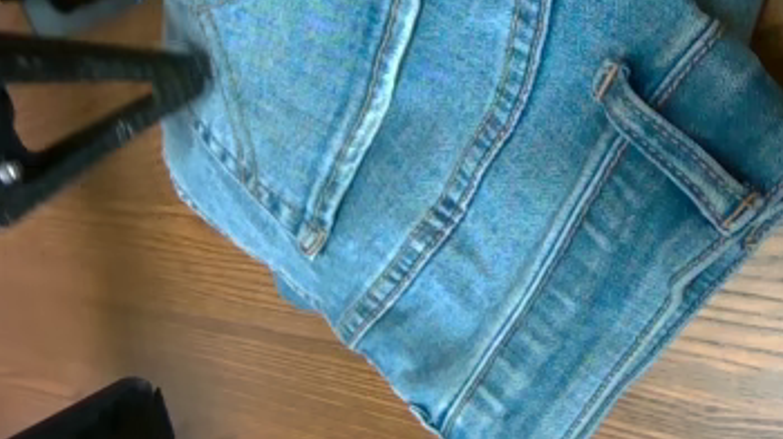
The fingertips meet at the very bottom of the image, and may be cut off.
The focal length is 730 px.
L/R offset to the jeans at (488, 90) from the tips? 0.5 cm to the left
How far should the end effector advance along its axis to be level with the jeans at (488, 90)? 12.6 cm
